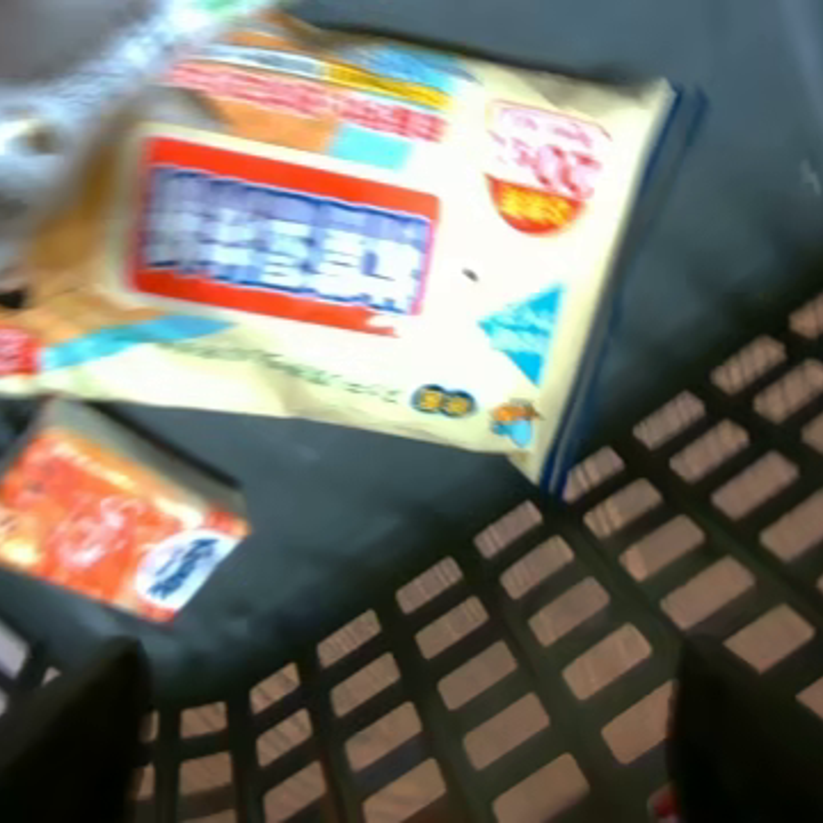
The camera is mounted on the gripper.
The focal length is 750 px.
Which of the two gets the larger horizontal pixel coordinate, the yellow wipes pack or the small orange tissue packet at (106, 517)? Answer: The yellow wipes pack.
Reading this photo left to right like a line of text, which comes first, the yellow wipes pack or the small orange tissue packet at (106, 517)? Answer: The small orange tissue packet.
